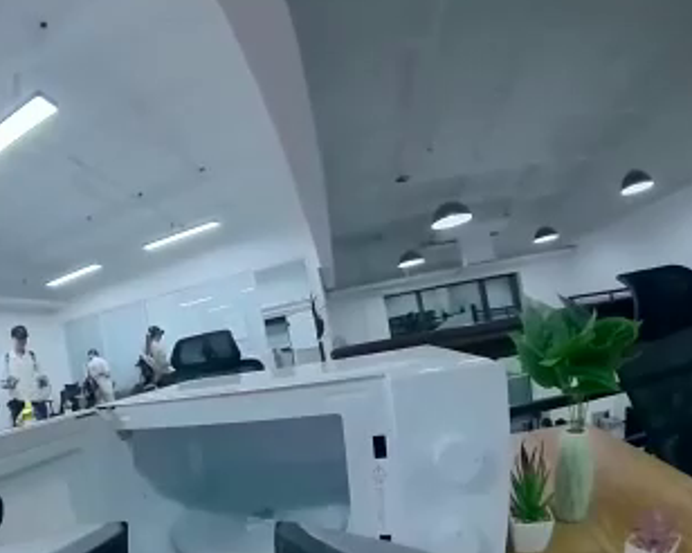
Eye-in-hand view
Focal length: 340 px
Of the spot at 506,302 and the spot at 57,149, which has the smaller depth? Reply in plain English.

The spot at 57,149.

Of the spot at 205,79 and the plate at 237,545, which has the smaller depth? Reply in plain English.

The plate at 237,545.

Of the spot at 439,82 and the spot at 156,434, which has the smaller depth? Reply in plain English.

The spot at 156,434.

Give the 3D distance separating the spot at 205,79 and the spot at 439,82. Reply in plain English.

Approximately 1.99 metres.

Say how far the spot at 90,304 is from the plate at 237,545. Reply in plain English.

It's about 5.63 metres.

